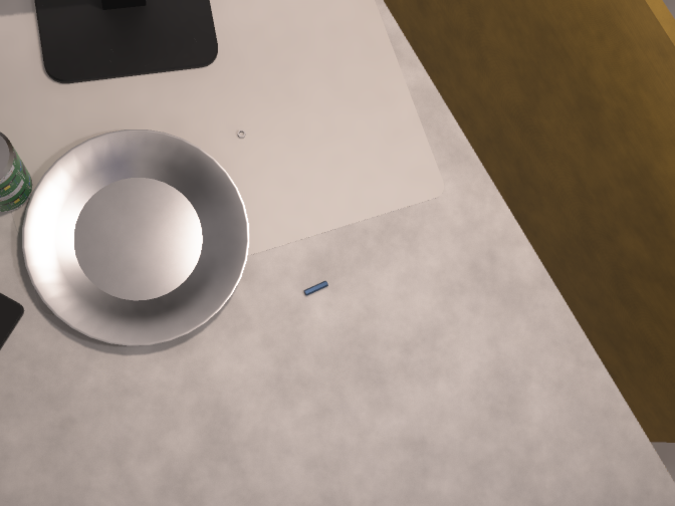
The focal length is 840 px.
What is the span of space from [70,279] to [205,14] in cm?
38.6

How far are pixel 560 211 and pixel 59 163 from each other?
31.45 inches

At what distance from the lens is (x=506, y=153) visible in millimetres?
1456

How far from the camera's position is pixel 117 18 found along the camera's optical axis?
107.5 cm

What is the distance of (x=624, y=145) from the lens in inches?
45.74

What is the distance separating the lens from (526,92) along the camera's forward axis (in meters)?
1.311

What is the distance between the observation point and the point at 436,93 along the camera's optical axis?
3.751 feet

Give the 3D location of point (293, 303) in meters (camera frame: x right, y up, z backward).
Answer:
(-0.055, -0.063, -1.050)

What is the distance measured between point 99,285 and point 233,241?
0.554 feet

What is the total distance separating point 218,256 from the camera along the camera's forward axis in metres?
1.033

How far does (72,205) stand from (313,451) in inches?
16.45

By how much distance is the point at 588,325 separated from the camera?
149.7 cm

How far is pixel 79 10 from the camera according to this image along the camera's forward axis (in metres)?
1.068

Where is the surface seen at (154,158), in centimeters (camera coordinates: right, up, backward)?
(-22.8, 11.8, -104.4)

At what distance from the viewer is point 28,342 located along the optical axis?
3.230 ft

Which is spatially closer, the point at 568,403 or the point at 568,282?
the point at 568,403

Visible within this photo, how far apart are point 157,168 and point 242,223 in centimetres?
12.8

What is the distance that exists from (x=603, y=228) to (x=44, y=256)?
81.9cm

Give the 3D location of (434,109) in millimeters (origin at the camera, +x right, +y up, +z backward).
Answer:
(130, 192, -1138)
